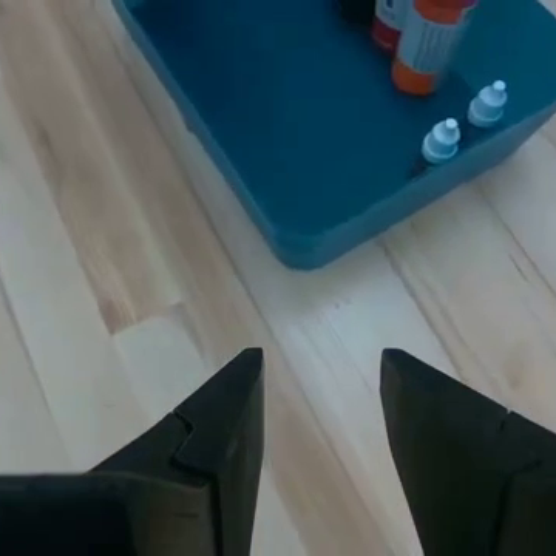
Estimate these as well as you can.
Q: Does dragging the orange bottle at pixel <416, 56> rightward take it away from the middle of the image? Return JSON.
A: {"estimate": "yes"}
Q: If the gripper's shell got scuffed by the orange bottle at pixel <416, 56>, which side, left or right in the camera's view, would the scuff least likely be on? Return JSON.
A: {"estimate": "left"}
